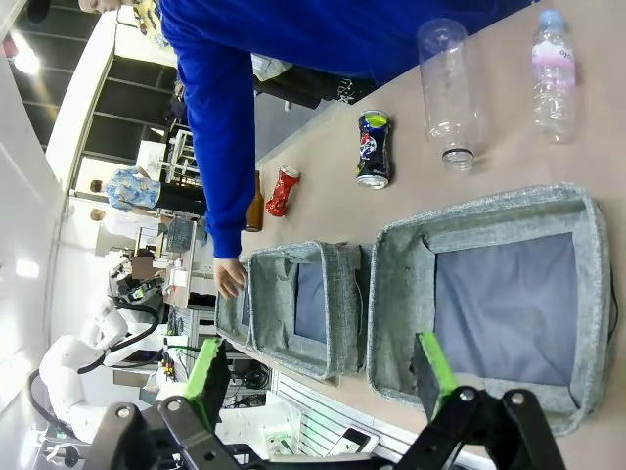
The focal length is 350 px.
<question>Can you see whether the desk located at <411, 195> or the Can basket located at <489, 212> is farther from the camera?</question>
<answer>The desk, I'd say.</answer>
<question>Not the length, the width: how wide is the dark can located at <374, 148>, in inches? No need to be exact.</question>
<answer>Maybe 2 in.</answer>
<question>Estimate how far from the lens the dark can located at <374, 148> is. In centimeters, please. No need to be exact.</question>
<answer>Depth: 57 cm.</answer>
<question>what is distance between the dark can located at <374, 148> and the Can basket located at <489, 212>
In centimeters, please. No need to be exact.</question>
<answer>Best guess: 26 cm.</answer>
